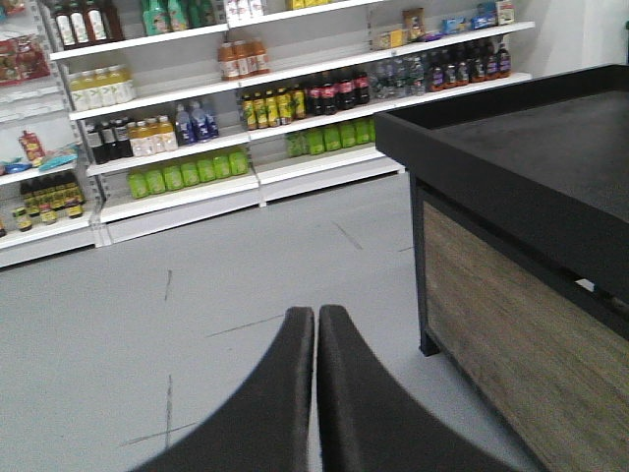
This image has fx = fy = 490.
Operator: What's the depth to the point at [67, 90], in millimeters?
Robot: Estimated at 2794 mm.
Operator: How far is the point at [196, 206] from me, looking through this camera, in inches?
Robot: I'd say 110.4 in.
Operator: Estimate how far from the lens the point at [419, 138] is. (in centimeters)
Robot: About 103.2 cm from the camera.
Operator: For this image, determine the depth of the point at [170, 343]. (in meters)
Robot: Depth: 1.772 m.
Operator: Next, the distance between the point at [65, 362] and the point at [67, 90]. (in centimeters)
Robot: My estimate is 169.1 cm.
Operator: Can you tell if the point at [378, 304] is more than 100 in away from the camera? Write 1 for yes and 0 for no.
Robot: 0
